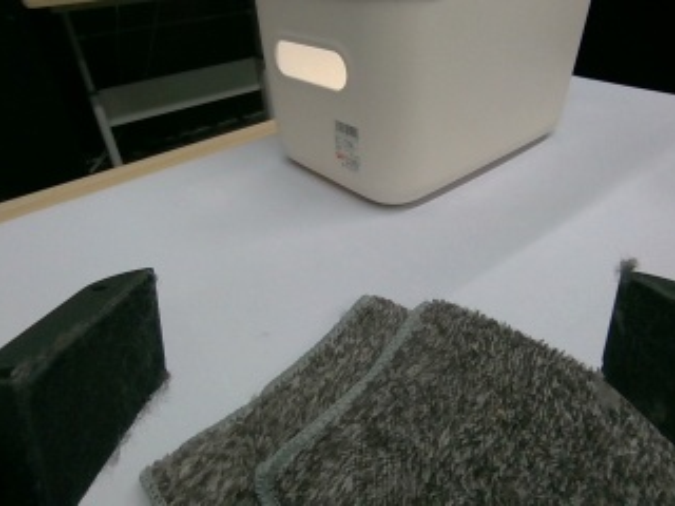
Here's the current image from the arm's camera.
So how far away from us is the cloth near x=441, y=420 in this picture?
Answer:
Looks like 18.1 centimeters.
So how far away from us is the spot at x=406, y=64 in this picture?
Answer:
Looks like 28.4 centimeters.
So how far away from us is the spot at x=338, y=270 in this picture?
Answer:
Looks like 30.0 centimeters.
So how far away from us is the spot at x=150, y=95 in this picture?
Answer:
Looks like 210.1 centimeters.
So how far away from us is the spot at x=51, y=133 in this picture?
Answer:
Looks like 143.0 centimeters.
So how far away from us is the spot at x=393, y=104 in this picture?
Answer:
Looks like 30.0 centimeters.
